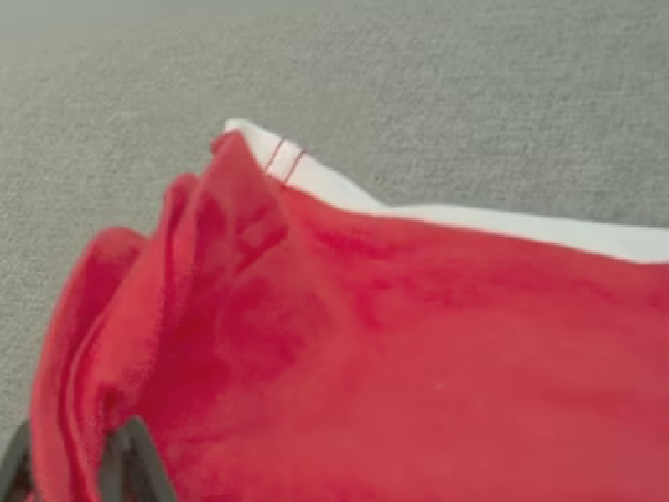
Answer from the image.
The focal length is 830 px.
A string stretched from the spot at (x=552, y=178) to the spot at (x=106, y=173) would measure 14cm.
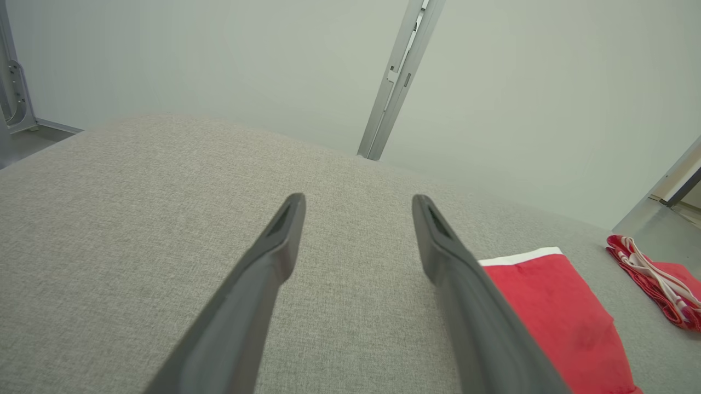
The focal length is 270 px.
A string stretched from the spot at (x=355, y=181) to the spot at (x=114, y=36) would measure 77cm.
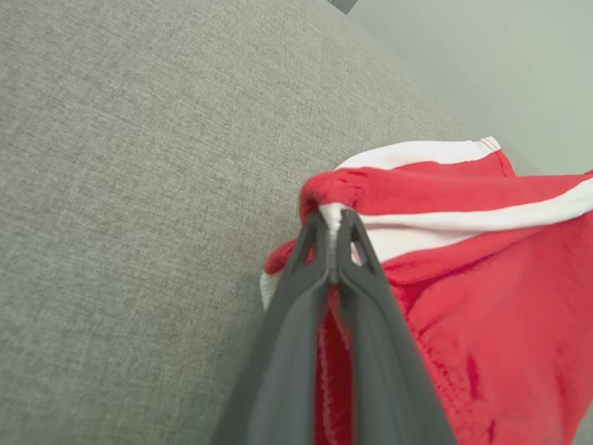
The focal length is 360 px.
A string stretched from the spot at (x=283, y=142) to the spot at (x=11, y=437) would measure 15cm.
